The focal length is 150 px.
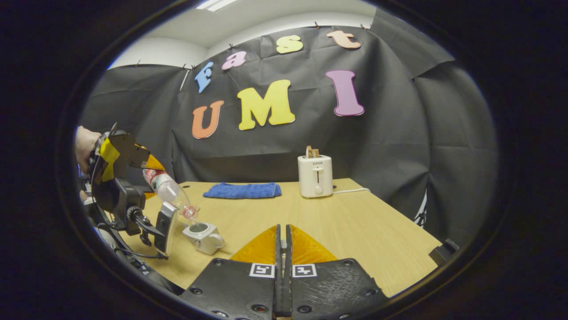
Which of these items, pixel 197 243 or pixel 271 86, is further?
pixel 271 86

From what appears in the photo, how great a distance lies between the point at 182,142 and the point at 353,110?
1.187 m

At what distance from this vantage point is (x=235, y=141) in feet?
2.634

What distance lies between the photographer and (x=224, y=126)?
825mm

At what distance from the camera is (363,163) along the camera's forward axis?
625mm

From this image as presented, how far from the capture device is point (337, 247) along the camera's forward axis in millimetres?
201

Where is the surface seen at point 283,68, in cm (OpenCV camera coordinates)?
(-1.3, -66.3, 68.5)

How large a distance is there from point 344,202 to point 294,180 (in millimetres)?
362

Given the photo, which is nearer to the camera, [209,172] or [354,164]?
[354,164]

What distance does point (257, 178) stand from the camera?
30.96 inches

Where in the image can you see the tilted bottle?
(171, 194)

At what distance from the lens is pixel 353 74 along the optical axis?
524 millimetres

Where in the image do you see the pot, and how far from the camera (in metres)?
[203,235], 0.178 metres

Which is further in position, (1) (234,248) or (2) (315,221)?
(2) (315,221)

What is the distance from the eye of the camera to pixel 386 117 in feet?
1.694

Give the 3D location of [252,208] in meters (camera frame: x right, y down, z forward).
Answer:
(-0.111, 0.166, 0.436)

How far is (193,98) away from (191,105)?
0.273 feet

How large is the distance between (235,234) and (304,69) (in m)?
0.909

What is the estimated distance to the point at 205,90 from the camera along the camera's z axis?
0.869 metres
